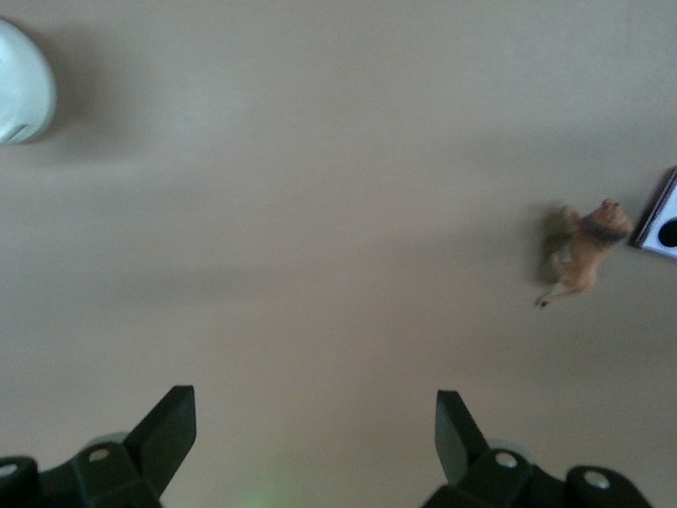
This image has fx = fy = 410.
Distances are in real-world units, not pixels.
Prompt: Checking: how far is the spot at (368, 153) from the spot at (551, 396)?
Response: 36.0 centimetres

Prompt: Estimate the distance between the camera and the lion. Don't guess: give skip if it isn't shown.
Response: 40.2 centimetres

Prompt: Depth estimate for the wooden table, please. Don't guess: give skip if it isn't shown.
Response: skip

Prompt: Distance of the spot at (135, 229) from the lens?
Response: 44.4 centimetres

